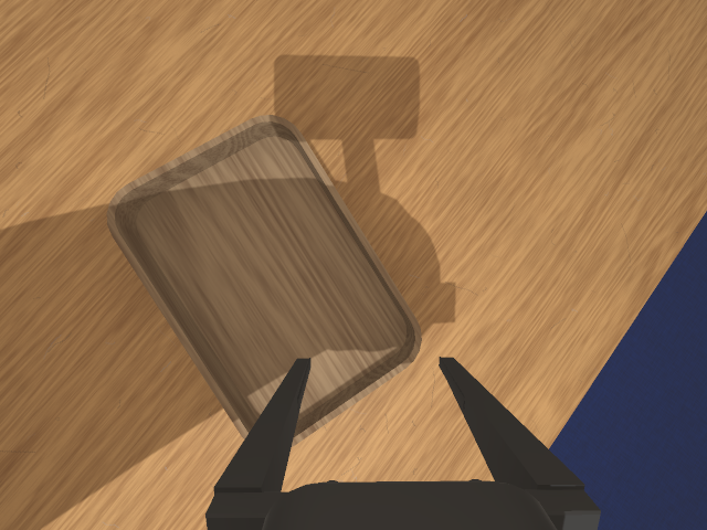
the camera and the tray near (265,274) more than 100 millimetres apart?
Yes
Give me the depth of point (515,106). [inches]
8.3 inches
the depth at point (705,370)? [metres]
0.940 metres
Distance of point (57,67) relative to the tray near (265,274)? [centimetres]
19.0 centimetres
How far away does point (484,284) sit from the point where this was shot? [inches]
8.0 inches
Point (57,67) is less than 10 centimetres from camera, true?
No
